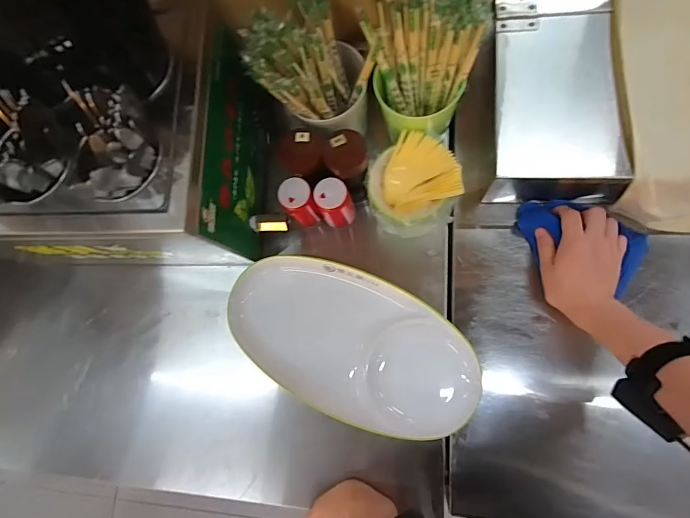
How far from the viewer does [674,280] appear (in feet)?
1.652

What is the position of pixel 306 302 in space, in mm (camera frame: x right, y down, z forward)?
(-57, 64, 555)

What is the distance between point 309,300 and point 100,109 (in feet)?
1.094

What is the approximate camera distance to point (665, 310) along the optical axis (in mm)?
504

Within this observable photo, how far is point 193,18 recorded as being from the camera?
43.1cm

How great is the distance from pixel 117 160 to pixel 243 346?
0.302 m

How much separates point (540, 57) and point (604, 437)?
52.1cm

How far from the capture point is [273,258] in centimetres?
56.2

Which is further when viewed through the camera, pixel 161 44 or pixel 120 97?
pixel 161 44

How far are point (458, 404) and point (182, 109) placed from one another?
49.1cm

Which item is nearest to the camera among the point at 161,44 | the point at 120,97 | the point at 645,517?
the point at 120,97

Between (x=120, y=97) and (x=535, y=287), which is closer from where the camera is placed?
(x=120, y=97)

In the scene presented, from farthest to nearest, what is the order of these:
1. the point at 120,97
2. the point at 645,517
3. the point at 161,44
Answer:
1. the point at 645,517
2. the point at 161,44
3. the point at 120,97

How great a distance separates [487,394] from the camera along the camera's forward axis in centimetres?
52.8

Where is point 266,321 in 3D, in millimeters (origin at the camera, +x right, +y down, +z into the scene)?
(-115, 91, 556)

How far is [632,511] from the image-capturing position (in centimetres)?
48.6

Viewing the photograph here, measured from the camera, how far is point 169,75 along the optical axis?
427mm

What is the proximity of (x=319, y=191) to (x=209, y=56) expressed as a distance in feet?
0.662

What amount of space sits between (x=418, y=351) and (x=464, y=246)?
16.9 centimetres

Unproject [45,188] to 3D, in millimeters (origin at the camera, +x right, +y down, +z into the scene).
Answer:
(-333, -78, 422)

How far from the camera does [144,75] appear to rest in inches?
15.80

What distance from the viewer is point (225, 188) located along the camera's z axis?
48.1cm

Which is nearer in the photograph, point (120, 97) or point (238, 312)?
point (120, 97)
